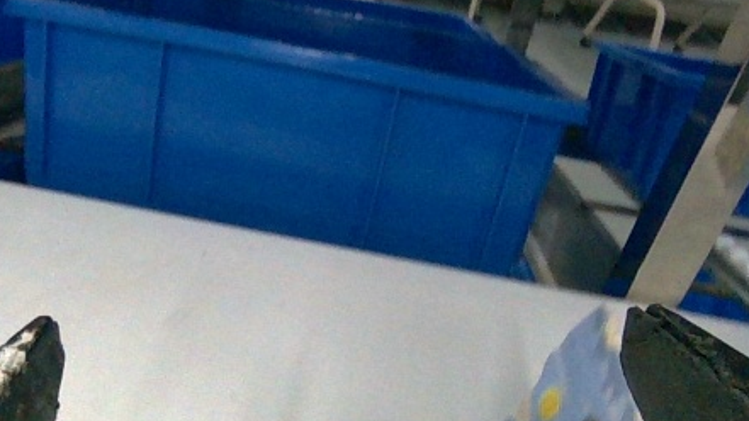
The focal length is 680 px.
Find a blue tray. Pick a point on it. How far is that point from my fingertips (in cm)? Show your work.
Where the fingertips would meet: pixel (350, 337), depth: about 10.0 cm
Blue tray: pixel (360, 92), depth: about 54.3 cm
Ahead = object depth - fingertip depth = 54.3 - 10.0 = 44.3 cm
Right of the fingertips: about 4.7 cm
Down from the fingertips: about -9.5 cm
Straight-line distance = sqrt(ahead^2 + right^2 + down^2) = sqrt(44.3^2 + 4.7^2 + (-9.5)^2) = 45.6 cm
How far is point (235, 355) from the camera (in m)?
0.417
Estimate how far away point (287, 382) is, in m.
0.403
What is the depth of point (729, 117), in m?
0.424
